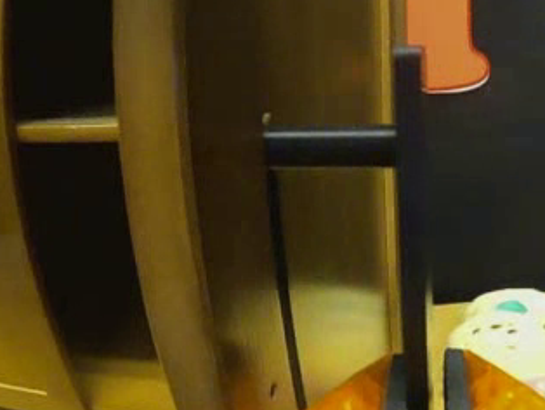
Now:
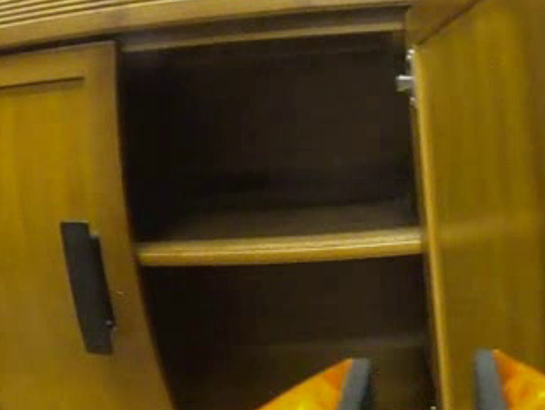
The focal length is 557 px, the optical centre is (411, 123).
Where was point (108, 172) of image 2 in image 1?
out of view
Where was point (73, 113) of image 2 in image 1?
out of view
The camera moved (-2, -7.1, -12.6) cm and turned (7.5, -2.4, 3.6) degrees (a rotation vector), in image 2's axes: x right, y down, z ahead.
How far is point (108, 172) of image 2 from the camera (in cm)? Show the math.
In image 1: out of view, so can't triangulate
Depth by eye ≈ 46.9 cm
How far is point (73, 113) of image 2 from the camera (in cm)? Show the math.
In image 1: out of view, so can't triangulate
Depth by eye ≈ 46.5 cm
